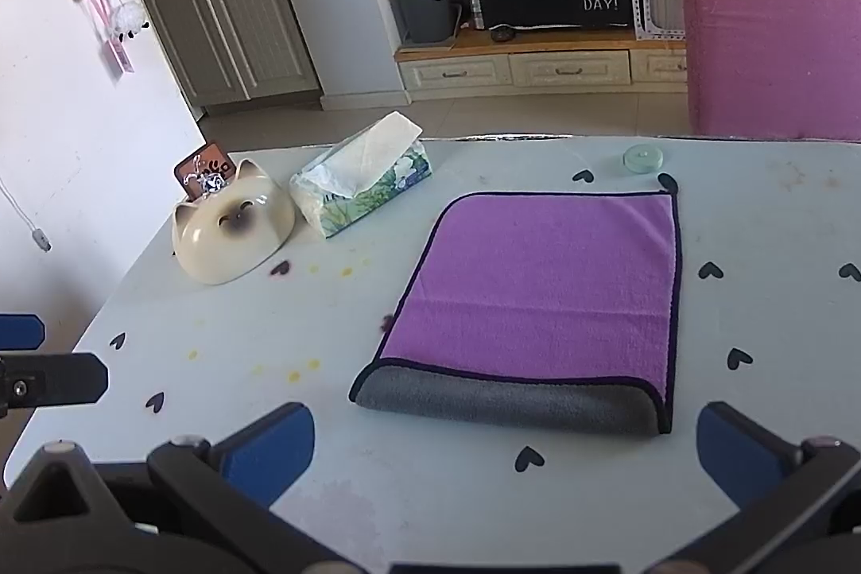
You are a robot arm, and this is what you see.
1. For the slowest grab of the cat-shaped ceramic bowl at pixel x=230, y=230, should the gripper parked at the right or left edge of the picture be used?
Right.
2. To centre the cat-shaped ceramic bowl at pixel x=230, y=230 by extending the frame, which side should I extend, left or right?
Left.
